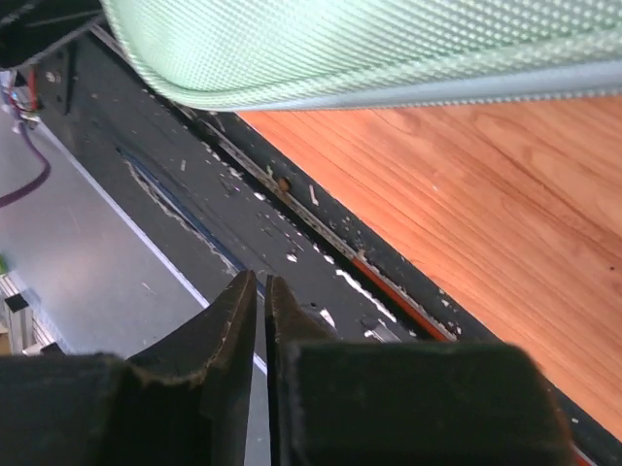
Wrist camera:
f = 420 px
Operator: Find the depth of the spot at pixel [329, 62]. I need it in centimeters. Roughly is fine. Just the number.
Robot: 10
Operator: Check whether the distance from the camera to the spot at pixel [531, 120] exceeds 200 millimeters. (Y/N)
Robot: N
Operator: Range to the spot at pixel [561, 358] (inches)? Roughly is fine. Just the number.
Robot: 7
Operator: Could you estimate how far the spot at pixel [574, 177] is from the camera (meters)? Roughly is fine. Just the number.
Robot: 0.16
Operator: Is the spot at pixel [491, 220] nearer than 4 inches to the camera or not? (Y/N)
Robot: N
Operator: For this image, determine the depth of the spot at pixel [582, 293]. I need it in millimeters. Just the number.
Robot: 174
